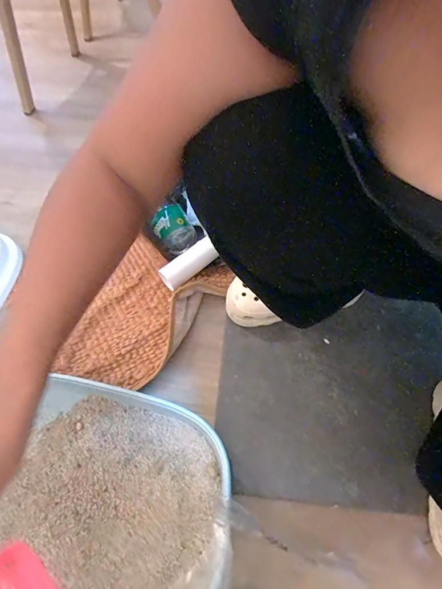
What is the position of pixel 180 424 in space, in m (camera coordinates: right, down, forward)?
(-0.058, 0.187, 0.475)

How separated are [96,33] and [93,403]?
1.480m

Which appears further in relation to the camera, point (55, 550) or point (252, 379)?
point (252, 379)

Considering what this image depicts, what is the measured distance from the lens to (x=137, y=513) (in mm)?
417

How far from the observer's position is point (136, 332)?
0.581 metres

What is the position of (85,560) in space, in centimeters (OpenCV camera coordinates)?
(-16.0, 31.5, 39.1)

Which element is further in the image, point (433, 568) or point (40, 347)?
point (433, 568)

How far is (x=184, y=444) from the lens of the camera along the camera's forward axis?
0.464 meters

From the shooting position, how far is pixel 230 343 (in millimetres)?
560

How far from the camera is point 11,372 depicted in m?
0.228

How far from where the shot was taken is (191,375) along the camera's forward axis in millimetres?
551

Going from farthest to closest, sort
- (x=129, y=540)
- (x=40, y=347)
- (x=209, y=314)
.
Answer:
(x=209, y=314), (x=129, y=540), (x=40, y=347)

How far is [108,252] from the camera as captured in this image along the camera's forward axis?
28.3 centimetres

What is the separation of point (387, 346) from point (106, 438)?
45.8 cm

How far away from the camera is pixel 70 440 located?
47.8 centimetres

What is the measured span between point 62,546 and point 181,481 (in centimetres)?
16.0

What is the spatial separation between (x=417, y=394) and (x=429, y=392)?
1.8 centimetres

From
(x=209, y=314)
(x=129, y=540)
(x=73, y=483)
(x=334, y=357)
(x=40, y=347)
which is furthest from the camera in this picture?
(x=209, y=314)

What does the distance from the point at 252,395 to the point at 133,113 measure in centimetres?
41.2

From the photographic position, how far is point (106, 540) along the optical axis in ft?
1.324

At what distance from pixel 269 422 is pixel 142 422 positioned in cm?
19.0

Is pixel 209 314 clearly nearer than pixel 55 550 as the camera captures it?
No

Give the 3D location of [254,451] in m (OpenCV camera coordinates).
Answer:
(0.048, 0.228, 0.478)
